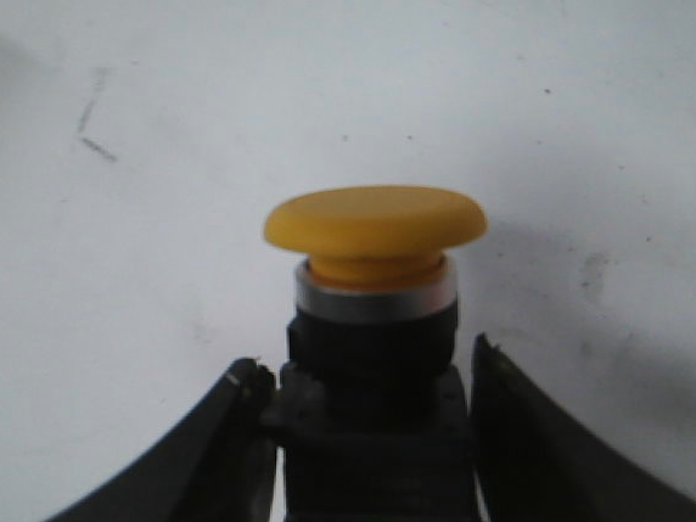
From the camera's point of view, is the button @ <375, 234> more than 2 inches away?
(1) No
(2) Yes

(2)

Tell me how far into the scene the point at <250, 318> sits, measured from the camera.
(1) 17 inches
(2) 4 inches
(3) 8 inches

(3)

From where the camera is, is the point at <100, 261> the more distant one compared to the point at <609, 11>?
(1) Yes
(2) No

(1)

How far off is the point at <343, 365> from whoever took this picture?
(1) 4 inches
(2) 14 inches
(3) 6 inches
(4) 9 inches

(1)

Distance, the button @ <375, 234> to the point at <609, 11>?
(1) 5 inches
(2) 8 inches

(1)

